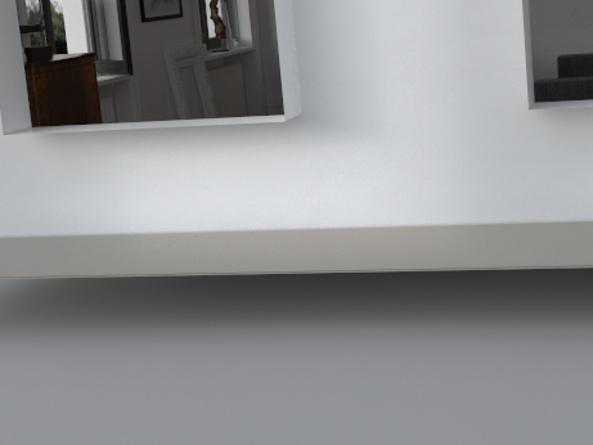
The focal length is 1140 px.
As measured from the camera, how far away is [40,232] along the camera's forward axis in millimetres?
6915

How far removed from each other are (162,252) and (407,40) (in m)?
1.90

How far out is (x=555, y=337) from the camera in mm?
6101

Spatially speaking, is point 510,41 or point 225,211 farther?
point 225,211

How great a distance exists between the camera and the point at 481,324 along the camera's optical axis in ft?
21.2

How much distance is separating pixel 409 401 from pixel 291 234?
1397 mm

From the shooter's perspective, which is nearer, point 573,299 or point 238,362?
point 238,362

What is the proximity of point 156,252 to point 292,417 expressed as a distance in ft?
5.56

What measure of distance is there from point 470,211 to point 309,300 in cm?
158

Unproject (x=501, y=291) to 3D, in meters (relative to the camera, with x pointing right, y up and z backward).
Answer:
(1.27, -0.43, -7.06)

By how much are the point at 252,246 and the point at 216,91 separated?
243 inches

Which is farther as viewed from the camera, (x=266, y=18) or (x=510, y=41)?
(x=266, y=18)

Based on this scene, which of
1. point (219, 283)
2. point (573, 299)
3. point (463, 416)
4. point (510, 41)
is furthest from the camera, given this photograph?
point (219, 283)

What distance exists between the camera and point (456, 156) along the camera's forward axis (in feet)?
19.9

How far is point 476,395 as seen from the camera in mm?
5415

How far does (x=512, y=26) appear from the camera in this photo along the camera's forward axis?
5.81m

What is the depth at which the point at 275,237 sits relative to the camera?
648 centimetres

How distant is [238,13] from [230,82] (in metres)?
0.91

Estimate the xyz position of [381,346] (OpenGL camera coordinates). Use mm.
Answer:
(466, -676, -6270)

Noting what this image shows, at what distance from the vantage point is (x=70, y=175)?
677 cm

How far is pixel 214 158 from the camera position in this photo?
6.48 metres

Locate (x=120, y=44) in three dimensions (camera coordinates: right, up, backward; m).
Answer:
(-1.46, 1.49, -9.64)

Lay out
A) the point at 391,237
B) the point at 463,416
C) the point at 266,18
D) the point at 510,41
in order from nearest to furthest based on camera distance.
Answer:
1. the point at 463,416
2. the point at 510,41
3. the point at 391,237
4. the point at 266,18
